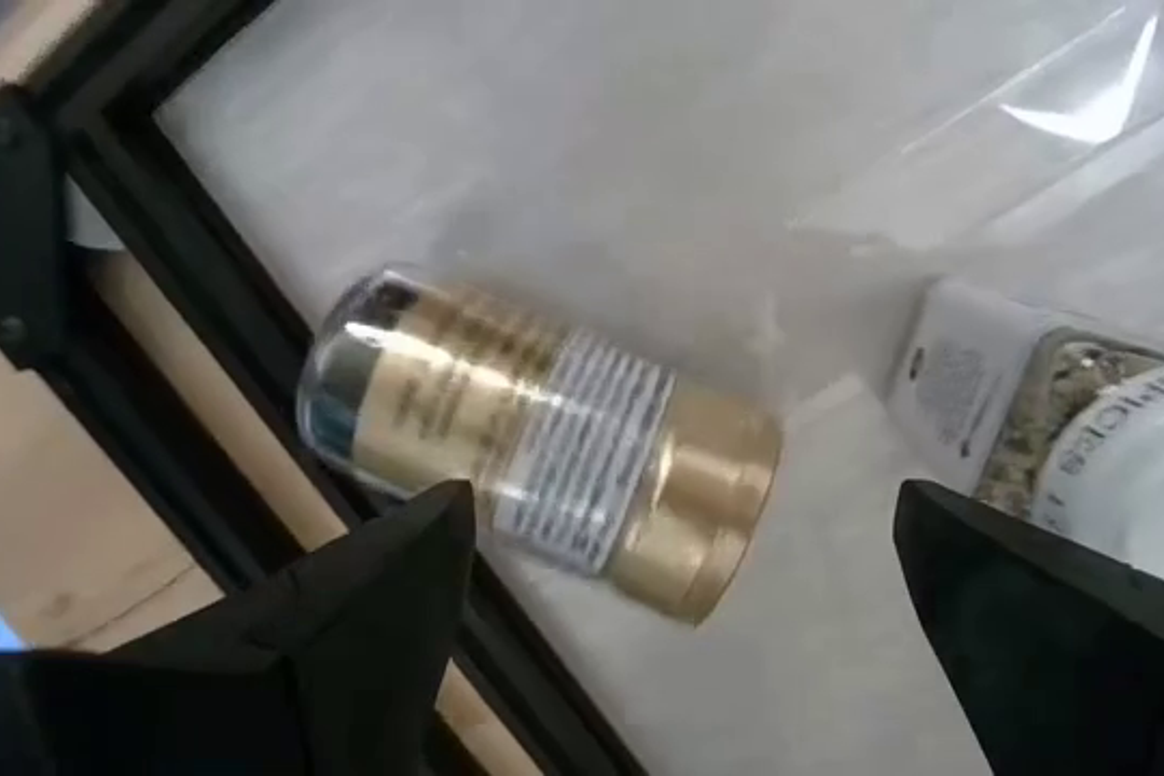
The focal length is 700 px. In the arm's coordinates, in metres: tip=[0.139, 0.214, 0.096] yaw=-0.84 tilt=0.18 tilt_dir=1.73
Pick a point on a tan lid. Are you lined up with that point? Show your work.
Tan lid: at (697, 496)
Where the gripper would land: (711, 413)
Gap right in the picture ≈ -0.003 m
Gap up in the picture ≈ -0.016 m
Picture right, in the arm's axes = (cos(yaw), sin(yaw)) = (cos(-0.84), sin(-0.84)) = (0.667, -0.745)
Picture up, in the arm's axes = (-sin(yaw), cos(yaw)) = (0.745, 0.667)
Move = gap right × picture right + gap up × picture up = -0.003 × (0.667, -0.745) + (-0.016) × (0.745, 0.667) = (-0.014, -0.008) m
Target = tip + move = (0.139, 0.214) + (-0.014, -0.008) = (0.125, 0.206) m
Length of the move = √((-0.014)² + (-0.008)²) = 0.016 m
Lined up (within 0.02 m)? 0.016 < 0.02, so yes
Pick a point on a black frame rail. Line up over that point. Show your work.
Black frame rail: at (195, 281)
Where the gripper would land: (711, 413)
Gap right in the picture ≈ -0.157 m
Gap up in the picture ≈ 0.028 m
Picture right, in the arm's axes = (cos(yaw), sin(yaw)) = (cos(-0.84), sin(-0.84)) = (0.667, -0.745)
Picture up, in the arm's axes = (-sin(yaw), cos(yaw)) = (0.745, 0.667)
Move = gap right × picture right + gap up × picture up = -0.157 × (0.667, -0.745) + 0.028 × (0.745, 0.667) = (-0.084, 0.136) m
Target = tip + move = (0.139, 0.214) + (-0.084, 0.136) = (0.055, 0.350) m
Length of the move = √((-0.084)² + 0.136²) = 0.160 m
Lined up before the move (within 0.02 m)? 0.160 ≥ 0.02, so no
